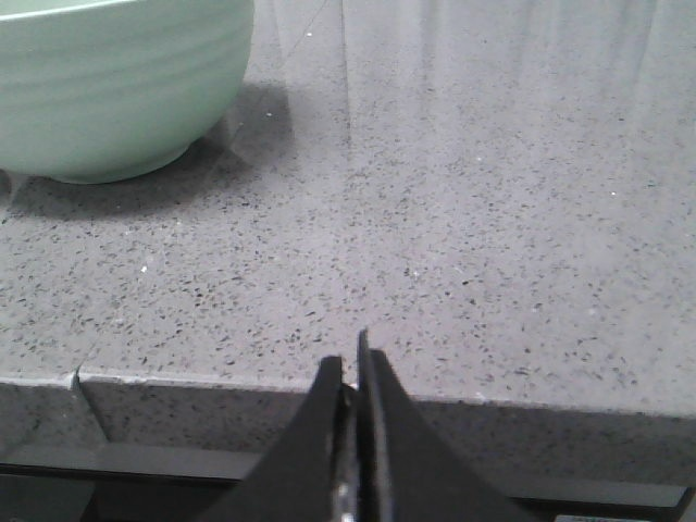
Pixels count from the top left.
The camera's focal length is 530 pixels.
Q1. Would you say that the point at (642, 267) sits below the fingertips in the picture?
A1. no

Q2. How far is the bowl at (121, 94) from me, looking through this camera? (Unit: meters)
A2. 0.232

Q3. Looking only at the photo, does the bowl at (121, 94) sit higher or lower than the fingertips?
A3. higher

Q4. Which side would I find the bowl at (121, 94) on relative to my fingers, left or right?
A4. left

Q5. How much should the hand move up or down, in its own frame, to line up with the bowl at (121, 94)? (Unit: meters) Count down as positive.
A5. -0.052

